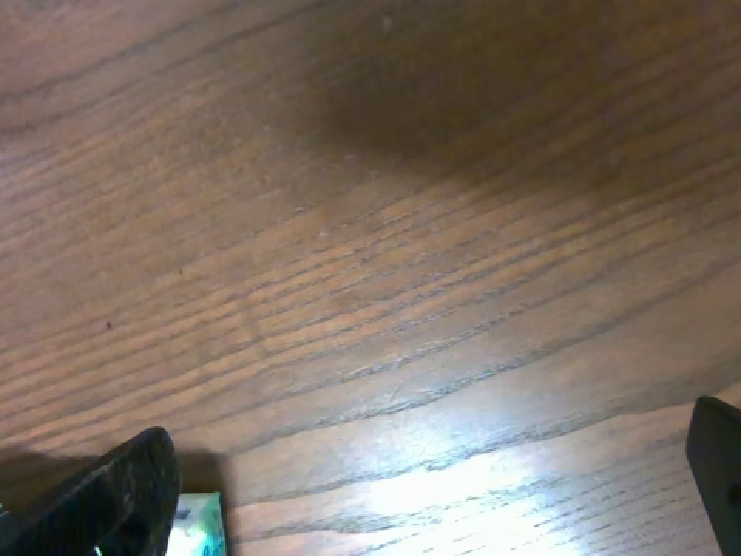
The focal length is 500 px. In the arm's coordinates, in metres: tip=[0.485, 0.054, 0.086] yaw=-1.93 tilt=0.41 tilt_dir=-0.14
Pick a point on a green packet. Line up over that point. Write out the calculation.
Green packet: at (199, 527)
Where the gripper would land: (441, 361)
Gap right in the picture ~ -0.086 m
Gap up in the picture ~ -0.060 m
Picture right, in the arm's axes = (cos(yaw), sin(yaw)) = (cos(-1.93), sin(-1.93)) = (-0.352, -0.936)
Picture up, in the arm's axes = (-sin(yaw), cos(yaw)) = (0.936, -0.352)
Move = gap right * picture right + gap up * picture up = -0.086 * (-0.352, -0.936) + (-0.060) * (0.936, -0.352) = (-0.026, 0.102) m
Goal = tip + move = (0.485, 0.054) + (-0.026, 0.102) = (0.459, 0.156) m
Length of the move = sqrt((-0.026)**2 + 0.102**2) = 0.105 m
Already lined up (within 0.02 m)? 0.105 >= 0.02, so no
